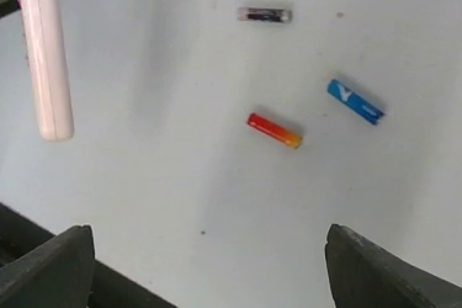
What lateral correction lines the TCP up with the blue battery seen at 359,104? Report lengths in centimetres. Positive means left. -> -9.9
How far forward along the gripper's axis does the blue battery seen at 359,104 sit relative to the gripper's fingertips? Report lengths in centimetres. -> 16.1
